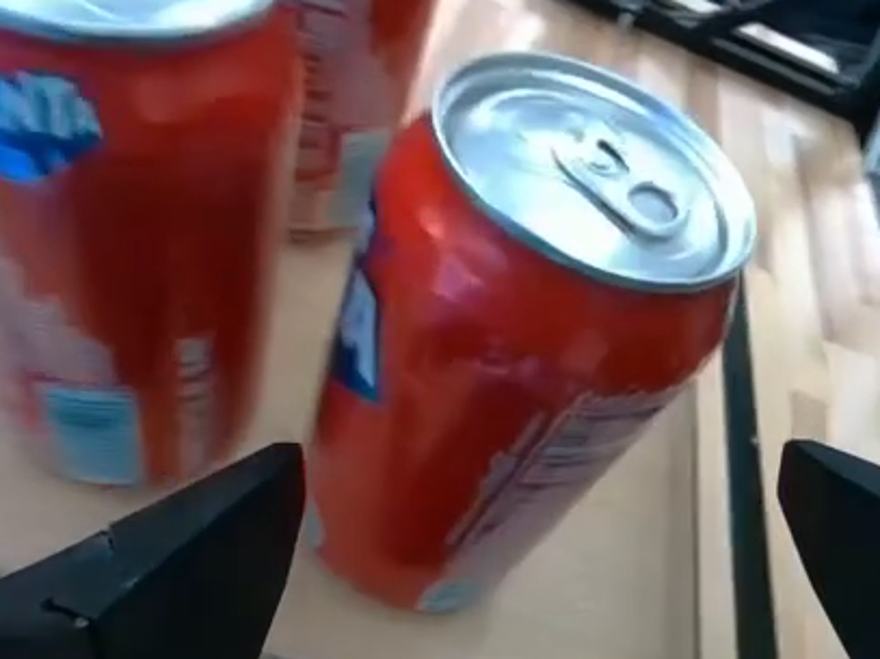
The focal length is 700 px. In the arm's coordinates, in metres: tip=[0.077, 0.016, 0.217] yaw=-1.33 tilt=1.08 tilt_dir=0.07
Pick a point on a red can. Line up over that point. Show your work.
Red can: at (362, 1)
Where the gripper would land: (420, 650)
Error right in the image ≈ -0.046 m
Error up in the image ≈ 0.129 m
Image right, in the arm's axes = (cos(yaw), sin(yaw)) = (cos(-1.33), sin(-1.33)) = (0.238, -0.971)
Image up, in the arm's axes = (-sin(yaw), cos(yaw)) = (0.971, 0.238)
Move = error right × image right + error up × image up = -0.046 × (0.238, -0.971) + 0.129 × (0.971, 0.238) = (0.114, 0.075) m
Target = tip + move = (0.077, 0.016) + (0.114, 0.075) = (0.191, 0.091) m
Distance to move = √(0.114² + 0.075²) = 0.136 m
Lined up already (within 0.02 m)? 0.136 ≥ 0.02, so no
